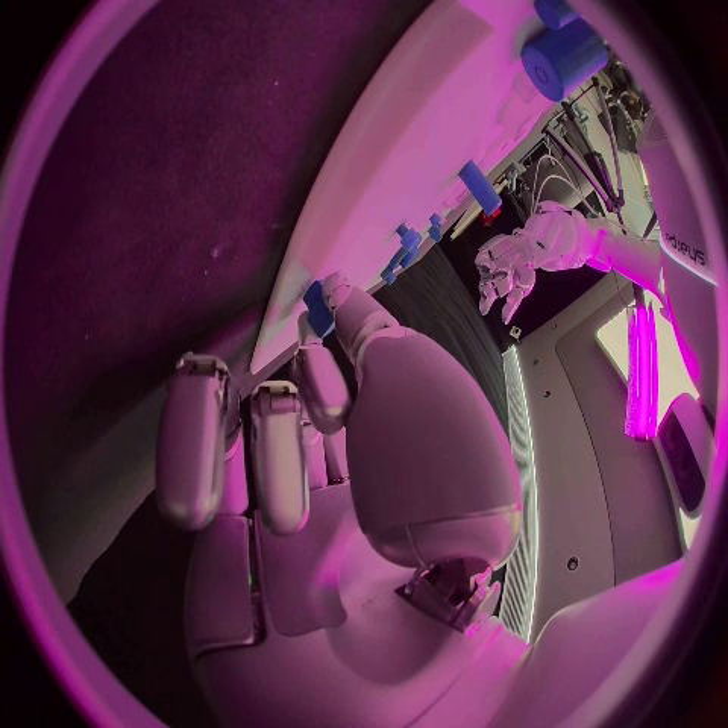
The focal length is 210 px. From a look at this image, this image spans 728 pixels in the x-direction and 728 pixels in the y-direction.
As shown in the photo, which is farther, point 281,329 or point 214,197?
point 281,329

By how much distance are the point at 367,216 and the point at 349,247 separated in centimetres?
1.9

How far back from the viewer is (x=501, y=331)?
237.7 centimetres

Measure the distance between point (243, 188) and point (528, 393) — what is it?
2617 mm

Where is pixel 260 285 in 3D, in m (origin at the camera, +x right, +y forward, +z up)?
(-0.049, 0.093, 0.031)

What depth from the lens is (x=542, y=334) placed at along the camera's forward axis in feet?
6.92

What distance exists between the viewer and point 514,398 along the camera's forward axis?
1911 mm

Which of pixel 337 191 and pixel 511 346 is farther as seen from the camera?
pixel 511 346

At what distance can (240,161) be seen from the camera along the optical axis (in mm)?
39

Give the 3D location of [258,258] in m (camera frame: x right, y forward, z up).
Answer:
(-0.043, 0.077, 0.036)

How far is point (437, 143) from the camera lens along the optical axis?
0.07 metres

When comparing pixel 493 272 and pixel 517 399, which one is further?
pixel 517 399

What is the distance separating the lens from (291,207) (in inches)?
2.74

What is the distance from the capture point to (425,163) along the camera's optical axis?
0.246 feet

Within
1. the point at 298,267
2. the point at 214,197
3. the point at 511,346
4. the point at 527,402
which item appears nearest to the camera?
the point at 214,197

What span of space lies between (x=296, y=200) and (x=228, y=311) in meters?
0.05

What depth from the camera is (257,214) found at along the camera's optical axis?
2.32 inches

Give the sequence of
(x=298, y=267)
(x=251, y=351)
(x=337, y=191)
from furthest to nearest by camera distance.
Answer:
(x=251, y=351), (x=298, y=267), (x=337, y=191)

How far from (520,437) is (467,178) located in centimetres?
214.6

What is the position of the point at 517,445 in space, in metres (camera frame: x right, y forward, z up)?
(1.493, 1.513, -0.610)

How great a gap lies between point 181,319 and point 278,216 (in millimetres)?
50

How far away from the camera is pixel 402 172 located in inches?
2.72

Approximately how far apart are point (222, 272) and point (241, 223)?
18 millimetres
